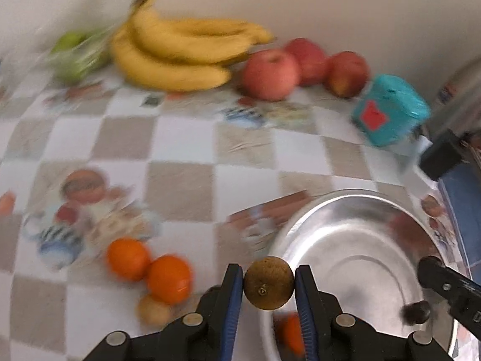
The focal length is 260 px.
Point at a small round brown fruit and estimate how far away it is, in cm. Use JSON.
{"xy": [268, 283], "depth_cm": 11.3}
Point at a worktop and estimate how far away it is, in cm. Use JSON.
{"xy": [186, 143], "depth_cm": 24.9}
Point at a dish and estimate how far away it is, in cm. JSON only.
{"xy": [349, 202], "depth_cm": 24.1}
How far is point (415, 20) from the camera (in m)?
0.33
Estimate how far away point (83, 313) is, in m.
0.15
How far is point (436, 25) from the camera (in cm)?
33.1
